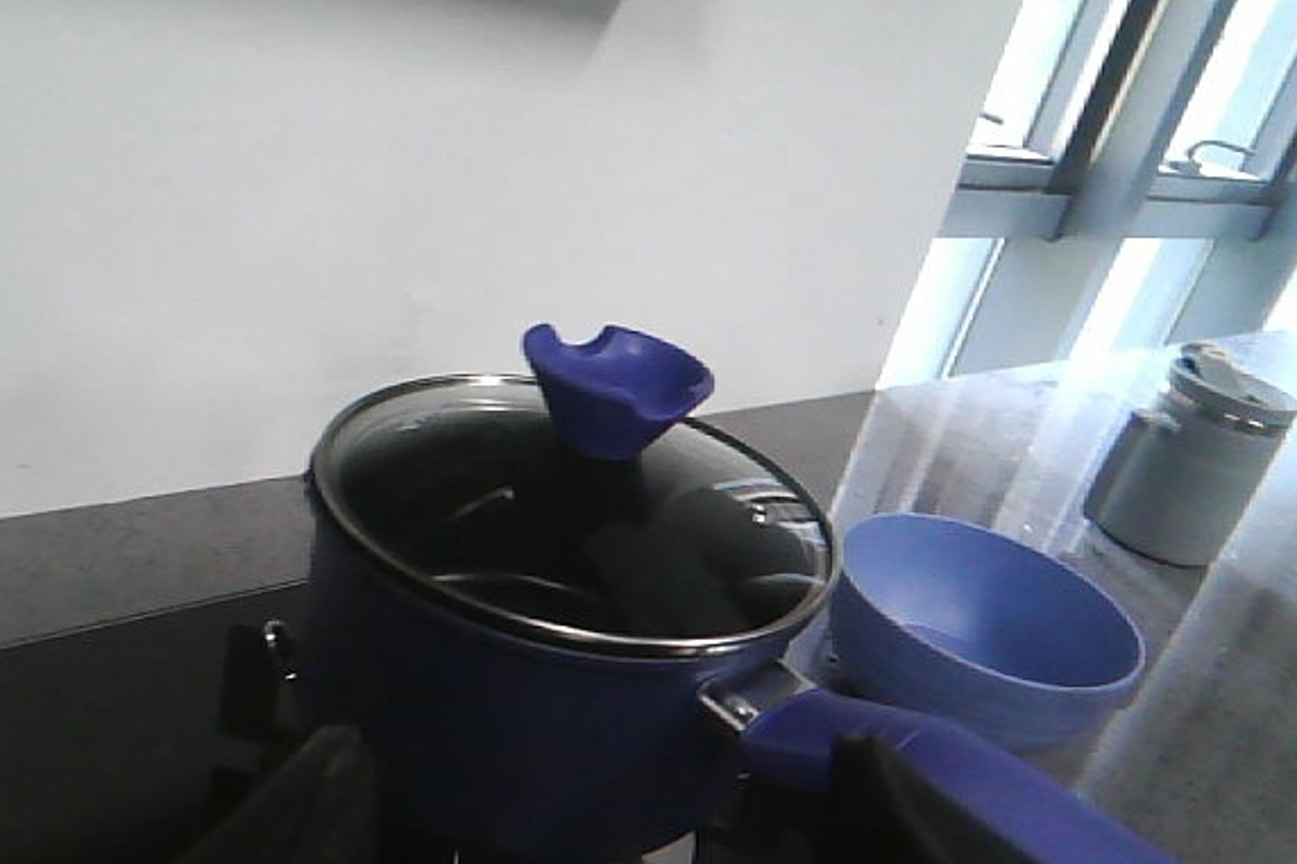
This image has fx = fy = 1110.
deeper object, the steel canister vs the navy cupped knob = the steel canister
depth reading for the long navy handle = 22.4 cm
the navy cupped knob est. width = 4.9 cm
